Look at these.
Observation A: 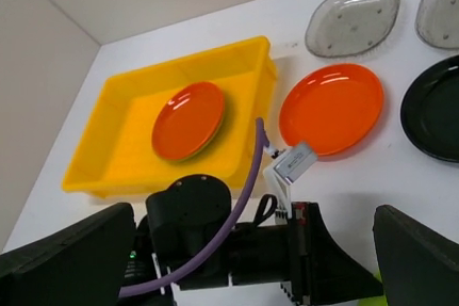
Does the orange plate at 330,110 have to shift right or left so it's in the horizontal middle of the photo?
left
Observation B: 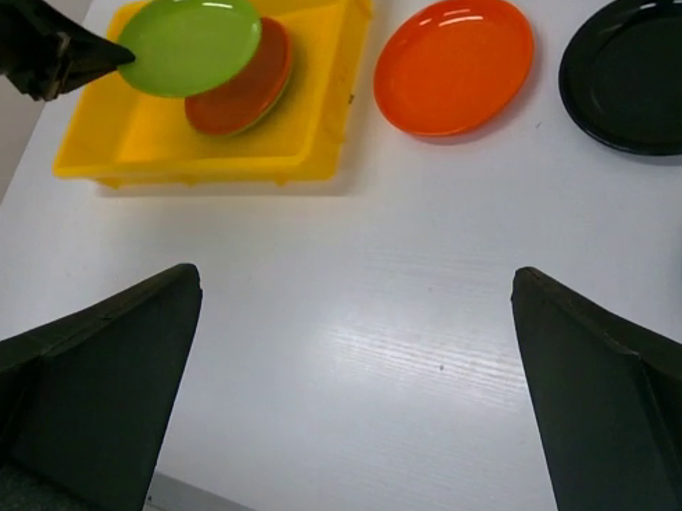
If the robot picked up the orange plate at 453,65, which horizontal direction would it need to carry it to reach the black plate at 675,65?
right
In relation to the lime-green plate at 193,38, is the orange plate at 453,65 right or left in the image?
right
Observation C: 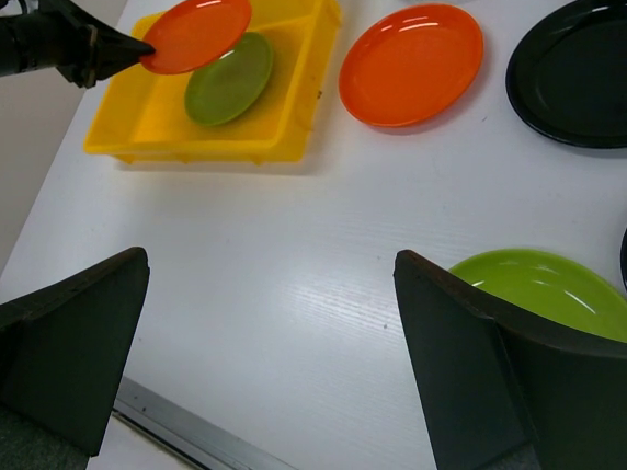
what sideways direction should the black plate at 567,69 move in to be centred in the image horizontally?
left
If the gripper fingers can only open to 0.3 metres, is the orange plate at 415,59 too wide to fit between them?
no
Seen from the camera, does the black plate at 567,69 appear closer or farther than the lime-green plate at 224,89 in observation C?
closer
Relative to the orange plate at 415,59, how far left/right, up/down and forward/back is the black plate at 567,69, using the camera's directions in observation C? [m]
right: 0.105 metres, down: 0.037 metres, back: 0.087 metres
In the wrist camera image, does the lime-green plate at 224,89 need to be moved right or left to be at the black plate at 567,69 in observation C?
right
